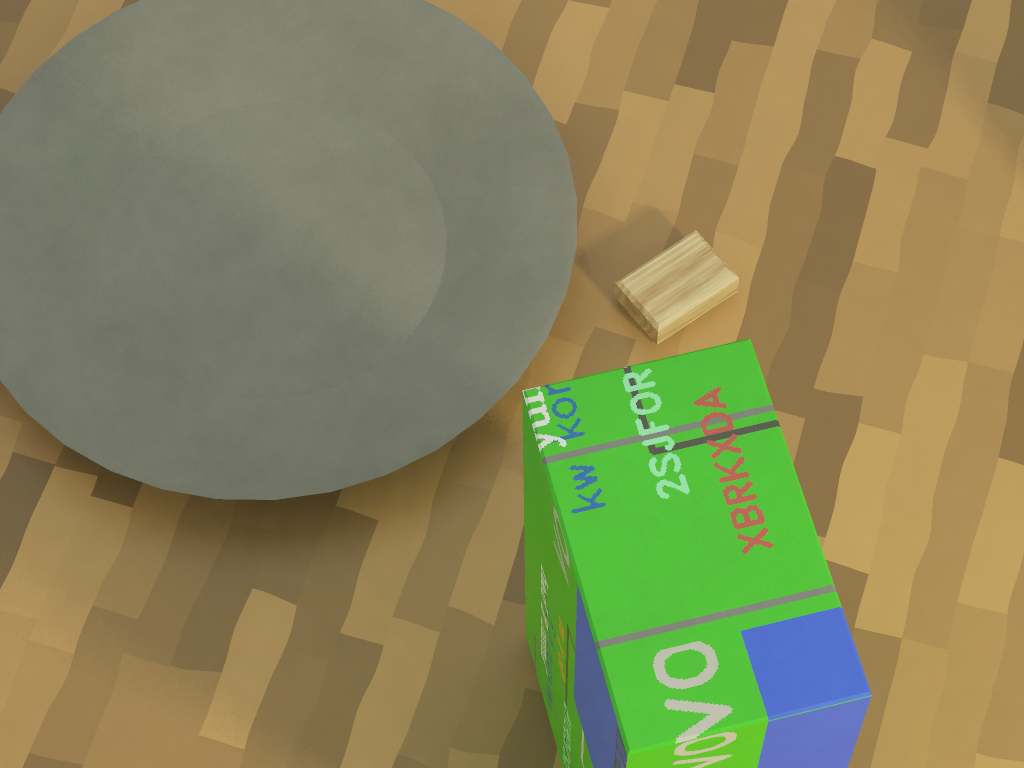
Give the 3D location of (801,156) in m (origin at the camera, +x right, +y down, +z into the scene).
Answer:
(0.099, -0.078, 0.844)

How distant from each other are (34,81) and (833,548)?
0.312m

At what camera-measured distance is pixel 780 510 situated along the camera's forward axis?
1.971ft

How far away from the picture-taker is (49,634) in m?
0.764

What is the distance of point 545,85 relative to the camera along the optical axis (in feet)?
2.816

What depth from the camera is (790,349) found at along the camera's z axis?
0.809 m

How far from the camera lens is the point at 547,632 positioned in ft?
2.275

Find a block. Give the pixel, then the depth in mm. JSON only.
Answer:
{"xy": [676, 287], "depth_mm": 806}

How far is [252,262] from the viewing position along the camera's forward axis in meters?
0.822

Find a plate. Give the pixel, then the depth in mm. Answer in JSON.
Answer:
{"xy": [276, 240], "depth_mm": 825}

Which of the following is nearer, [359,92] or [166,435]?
[166,435]

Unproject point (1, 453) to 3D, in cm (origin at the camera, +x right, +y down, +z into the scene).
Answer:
(-16.5, 2.2, 79.4)

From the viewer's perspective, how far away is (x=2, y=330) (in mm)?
794

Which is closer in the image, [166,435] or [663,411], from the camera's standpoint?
[663,411]

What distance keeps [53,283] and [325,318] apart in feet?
0.297

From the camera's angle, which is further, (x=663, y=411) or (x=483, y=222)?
(x=483, y=222)

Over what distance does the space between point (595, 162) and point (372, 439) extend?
0.135 m

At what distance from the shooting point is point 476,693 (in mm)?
754

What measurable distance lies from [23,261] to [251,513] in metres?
0.117
